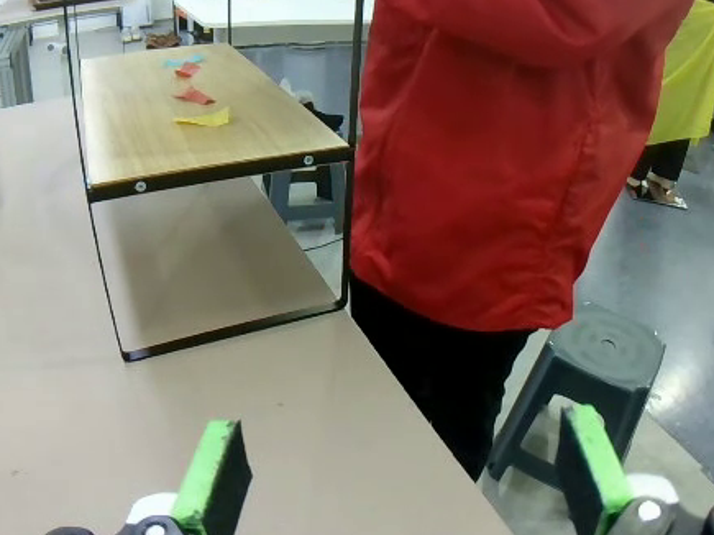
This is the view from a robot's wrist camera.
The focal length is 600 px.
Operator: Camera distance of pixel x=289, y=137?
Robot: About 47.3 cm
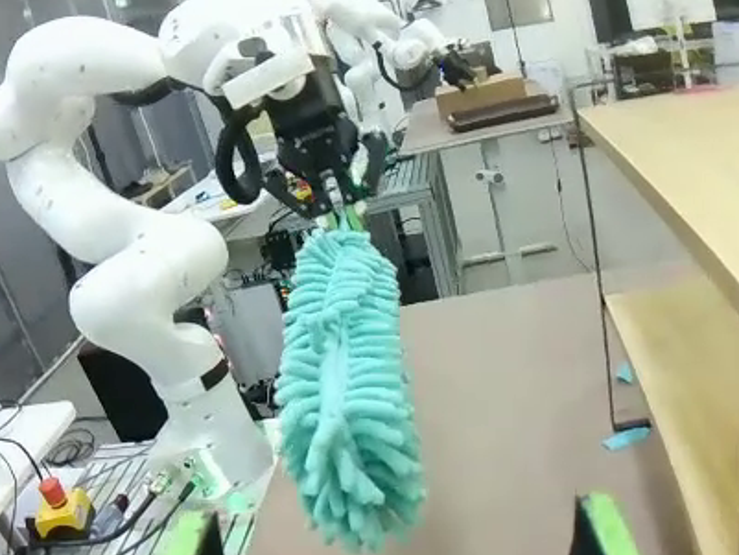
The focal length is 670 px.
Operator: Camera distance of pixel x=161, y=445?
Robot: About 98.8 cm
